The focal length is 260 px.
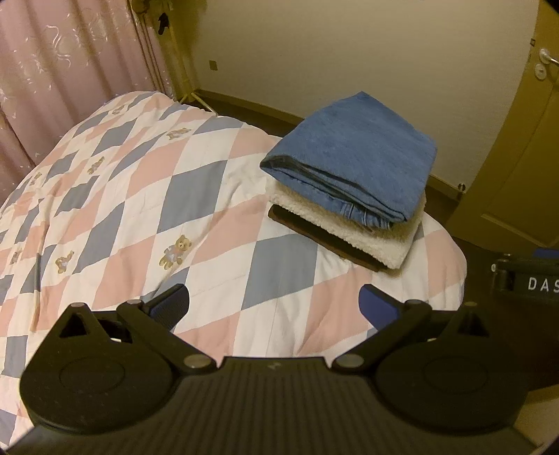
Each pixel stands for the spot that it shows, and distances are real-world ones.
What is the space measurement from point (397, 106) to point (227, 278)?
48.83 inches

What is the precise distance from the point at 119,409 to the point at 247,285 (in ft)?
1.40

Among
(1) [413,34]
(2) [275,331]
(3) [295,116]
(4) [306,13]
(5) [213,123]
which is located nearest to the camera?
(2) [275,331]

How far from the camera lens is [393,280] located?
432mm

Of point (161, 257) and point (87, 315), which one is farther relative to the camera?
point (161, 257)

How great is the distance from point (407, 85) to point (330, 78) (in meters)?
0.45

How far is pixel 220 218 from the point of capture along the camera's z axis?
0.56 meters

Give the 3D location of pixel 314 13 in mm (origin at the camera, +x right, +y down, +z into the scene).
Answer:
(207, -1089, 1010)

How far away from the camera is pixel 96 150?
0.77 meters

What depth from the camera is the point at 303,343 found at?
0.41 meters

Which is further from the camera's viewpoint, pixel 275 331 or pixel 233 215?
pixel 233 215

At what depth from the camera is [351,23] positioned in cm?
95.6

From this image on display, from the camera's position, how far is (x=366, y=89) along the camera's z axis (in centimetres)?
120.9

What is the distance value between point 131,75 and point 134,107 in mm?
876

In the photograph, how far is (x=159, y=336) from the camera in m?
0.07

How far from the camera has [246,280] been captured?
46.3 cm

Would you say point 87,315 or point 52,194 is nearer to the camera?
point 87,315

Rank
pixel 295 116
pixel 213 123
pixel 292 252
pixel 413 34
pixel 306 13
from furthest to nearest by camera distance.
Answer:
pixel 295 116 → pixel 306 13 → pixel 413 34 → pixel 213 123 → pixel 292 252

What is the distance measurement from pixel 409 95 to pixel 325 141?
1.03m

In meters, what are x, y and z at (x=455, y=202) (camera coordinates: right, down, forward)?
(1.037, -0.123, 1.224)

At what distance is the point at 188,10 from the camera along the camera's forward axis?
4.329 ft

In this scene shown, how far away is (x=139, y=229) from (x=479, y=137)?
4.795 feet

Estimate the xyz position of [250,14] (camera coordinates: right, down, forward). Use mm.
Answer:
(-149, -1276, 1203)
